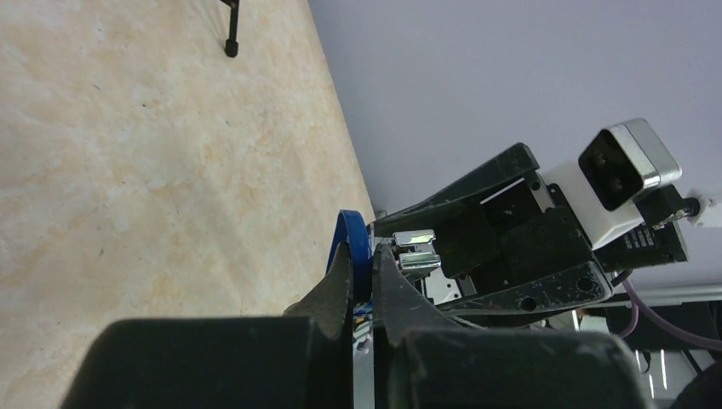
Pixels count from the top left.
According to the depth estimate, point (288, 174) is 57.0 cm from the camera.
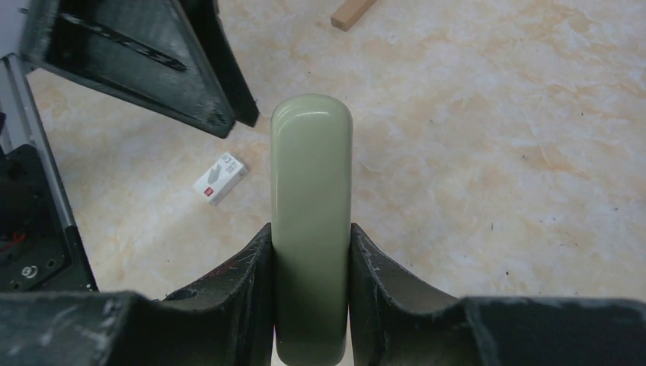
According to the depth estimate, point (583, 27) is 38.7 cm from the camera.
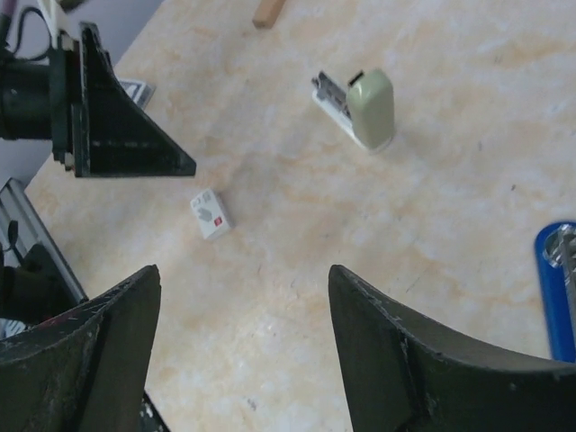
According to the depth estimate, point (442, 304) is 29.5 cm from the camera.
